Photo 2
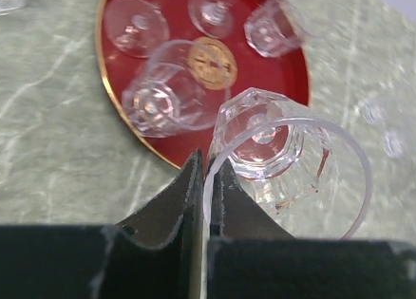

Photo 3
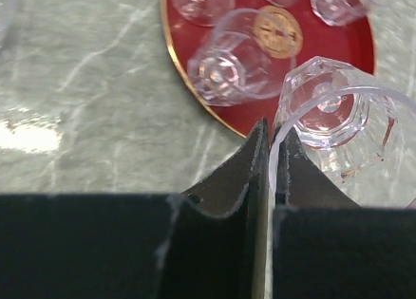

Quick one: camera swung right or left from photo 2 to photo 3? left
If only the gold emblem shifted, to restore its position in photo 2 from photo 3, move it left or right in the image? left
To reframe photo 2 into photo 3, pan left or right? left
